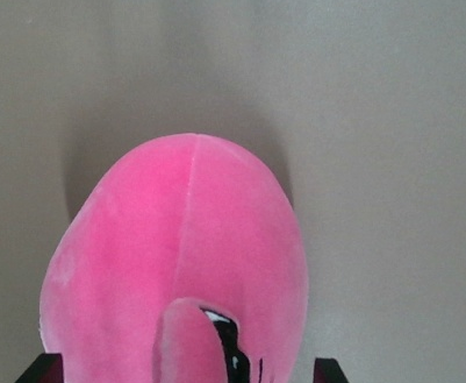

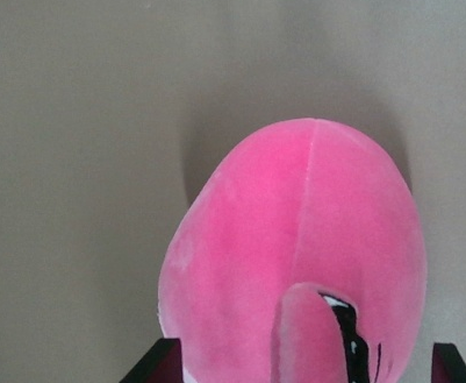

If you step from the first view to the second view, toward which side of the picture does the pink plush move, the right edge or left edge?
right edge

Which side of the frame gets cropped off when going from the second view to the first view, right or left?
left

